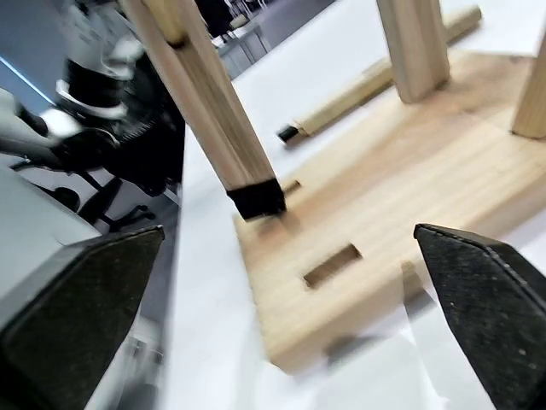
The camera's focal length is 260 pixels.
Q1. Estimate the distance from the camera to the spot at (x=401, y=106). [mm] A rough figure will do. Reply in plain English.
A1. Looking through the camera, the spot at (x=401, y=106) is about 219 millimetres away.

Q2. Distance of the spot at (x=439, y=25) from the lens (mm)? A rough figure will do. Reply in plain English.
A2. The distance from the camera to the spot at (x=439, y=25) is 186 millimetres.

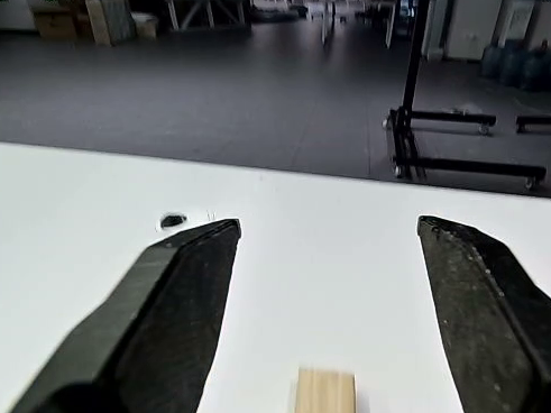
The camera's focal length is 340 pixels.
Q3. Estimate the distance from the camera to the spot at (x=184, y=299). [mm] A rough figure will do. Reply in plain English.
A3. Looking through the camera, the spot at (x=184, y=299) is about 71 millimetres away.

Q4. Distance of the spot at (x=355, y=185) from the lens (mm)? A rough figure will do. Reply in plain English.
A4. The distance from the camera to the spot at (x=355, y=185) is 454 millimetres.

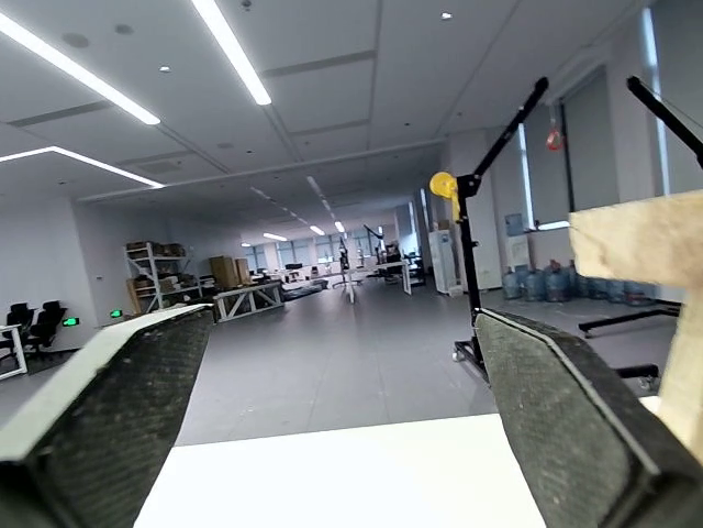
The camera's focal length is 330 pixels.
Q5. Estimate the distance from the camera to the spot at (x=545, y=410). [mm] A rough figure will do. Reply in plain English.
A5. Looking through the camera, the spot at (x=545, y=410) is about 65 millimetres away.

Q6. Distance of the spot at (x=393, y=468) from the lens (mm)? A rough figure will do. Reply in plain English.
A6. The distance from the camera to the spot at (x=393, y=468) is 368 millimetres.

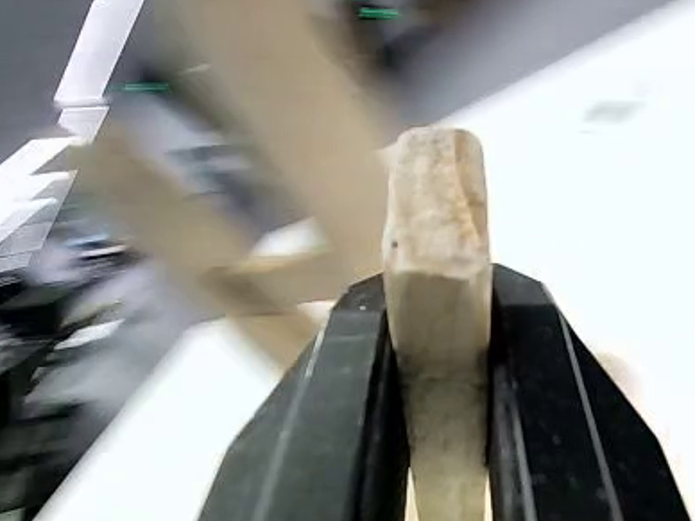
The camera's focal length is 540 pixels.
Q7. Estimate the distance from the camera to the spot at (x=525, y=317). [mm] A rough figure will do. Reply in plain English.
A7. Looking through the camera, the spot at (x=525, y=317) is about 73 millimetres away.

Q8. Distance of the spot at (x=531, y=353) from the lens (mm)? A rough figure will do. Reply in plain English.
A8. The distance from the camera to the spot at (x=531, y=353) is 66 millimetres.

